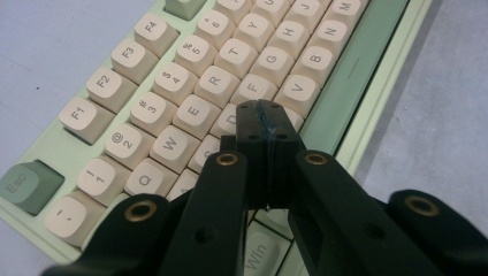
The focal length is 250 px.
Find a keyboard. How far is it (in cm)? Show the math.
Position in the image: (190, 74)
Endpoints: (20, 160), (413, 37)
Apparent span = √((413 - 20)² + (160 - 37)²) = 412 px
True span ≈ 20.8 cm
Depth = focal length × true span / apparent span = 250 × 20.8 / 412 = 12.6 cm
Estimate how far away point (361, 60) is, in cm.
12.0
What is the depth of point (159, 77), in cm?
12.1
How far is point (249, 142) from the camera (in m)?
0.081
